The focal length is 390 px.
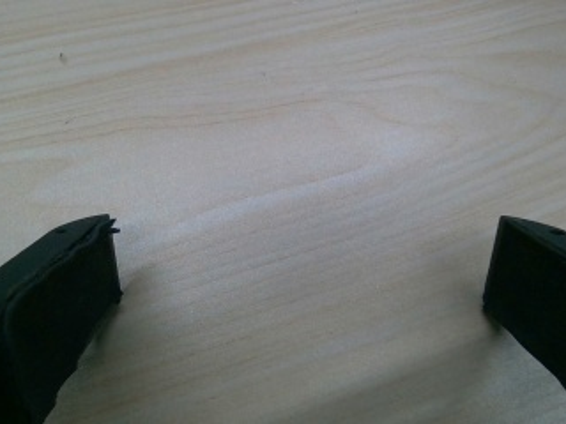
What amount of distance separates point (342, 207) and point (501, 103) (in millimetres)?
68

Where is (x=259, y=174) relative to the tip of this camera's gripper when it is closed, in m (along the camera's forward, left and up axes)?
(0.001, 0.013, 0.019)

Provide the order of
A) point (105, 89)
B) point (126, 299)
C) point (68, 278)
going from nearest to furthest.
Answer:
1. point (68, 278)
2. point (126, 299)
3. point (105, 89)

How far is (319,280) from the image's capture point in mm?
101

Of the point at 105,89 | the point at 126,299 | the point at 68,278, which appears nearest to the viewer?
the point at 68,278

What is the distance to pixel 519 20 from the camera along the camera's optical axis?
0.147 meters

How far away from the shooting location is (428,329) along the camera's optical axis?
0.097 m

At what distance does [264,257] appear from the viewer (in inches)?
4.06

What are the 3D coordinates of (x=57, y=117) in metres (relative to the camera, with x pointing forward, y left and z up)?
(0.122, 0.073, 0.031)

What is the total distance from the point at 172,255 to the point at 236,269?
0.018 m

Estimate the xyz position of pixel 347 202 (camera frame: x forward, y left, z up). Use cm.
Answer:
(11.1, -1.8, 0.3)

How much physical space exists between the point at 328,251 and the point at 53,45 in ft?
0.404

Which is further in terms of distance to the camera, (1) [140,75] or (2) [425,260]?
(1) [140,75]

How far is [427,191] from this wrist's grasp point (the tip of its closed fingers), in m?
0.039

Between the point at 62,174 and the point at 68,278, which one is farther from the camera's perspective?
the point at 62,174

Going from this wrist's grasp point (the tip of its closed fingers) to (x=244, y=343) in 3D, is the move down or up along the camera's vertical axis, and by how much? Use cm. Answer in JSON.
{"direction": "down", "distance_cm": 2.5}

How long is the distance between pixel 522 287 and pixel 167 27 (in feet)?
0.455

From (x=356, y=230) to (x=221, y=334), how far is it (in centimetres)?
4.5

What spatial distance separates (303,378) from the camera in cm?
9.1

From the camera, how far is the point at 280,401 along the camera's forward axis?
0.089m

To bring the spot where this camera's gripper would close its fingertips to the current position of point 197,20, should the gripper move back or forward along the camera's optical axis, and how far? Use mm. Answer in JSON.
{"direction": "forward", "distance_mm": 29}

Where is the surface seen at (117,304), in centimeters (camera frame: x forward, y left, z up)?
(9.6, 4.2, -2.4)

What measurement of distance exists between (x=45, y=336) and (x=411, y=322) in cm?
8.0

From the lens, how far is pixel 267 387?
90mm

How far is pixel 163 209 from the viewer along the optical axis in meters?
0.108

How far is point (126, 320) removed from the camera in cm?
9.5
